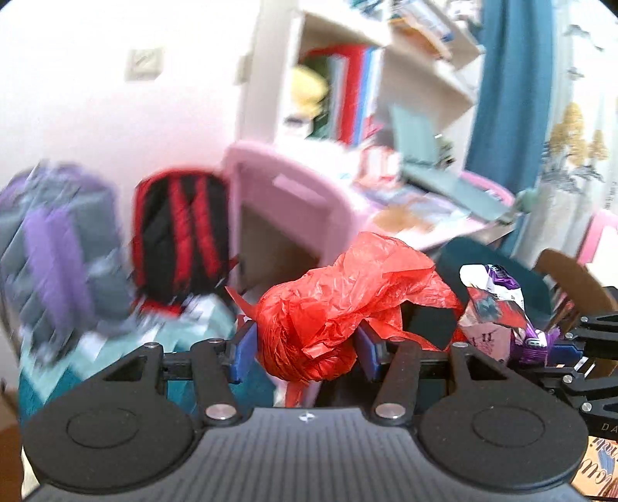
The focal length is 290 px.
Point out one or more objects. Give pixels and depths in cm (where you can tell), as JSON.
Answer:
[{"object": "crumpled red plastic bag", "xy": [328, 309], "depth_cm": 13.3}, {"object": "snack packet", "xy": [494, 317]}, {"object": "bookshelf", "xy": [363, 89], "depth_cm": 64.8}, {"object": "pink desk", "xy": [286, 197], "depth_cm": 60.3}]

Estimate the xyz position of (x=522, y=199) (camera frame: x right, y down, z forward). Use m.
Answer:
(0.623, -0.163, 0.648)

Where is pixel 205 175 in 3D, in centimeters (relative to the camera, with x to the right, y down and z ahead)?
(-25.7, -20.8, 69.0)

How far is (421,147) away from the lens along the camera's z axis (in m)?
1.01

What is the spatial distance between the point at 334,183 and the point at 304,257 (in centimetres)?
67.9

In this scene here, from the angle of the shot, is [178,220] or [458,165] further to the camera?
[458,165]

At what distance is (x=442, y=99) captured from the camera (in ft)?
3.87

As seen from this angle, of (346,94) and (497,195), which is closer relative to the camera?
(346,94)

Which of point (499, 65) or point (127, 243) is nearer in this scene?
point (127, 243)

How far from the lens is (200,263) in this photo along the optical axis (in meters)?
0.71

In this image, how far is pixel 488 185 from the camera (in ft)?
3.79

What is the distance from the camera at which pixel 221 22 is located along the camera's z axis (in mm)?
549

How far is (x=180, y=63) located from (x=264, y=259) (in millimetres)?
690

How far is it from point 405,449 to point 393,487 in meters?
0.01

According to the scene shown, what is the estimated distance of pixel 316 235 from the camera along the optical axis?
53.7 cm

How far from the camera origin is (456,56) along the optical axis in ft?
3.47

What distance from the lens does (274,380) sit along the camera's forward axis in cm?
57.4

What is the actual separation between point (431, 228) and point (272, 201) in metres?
0.35
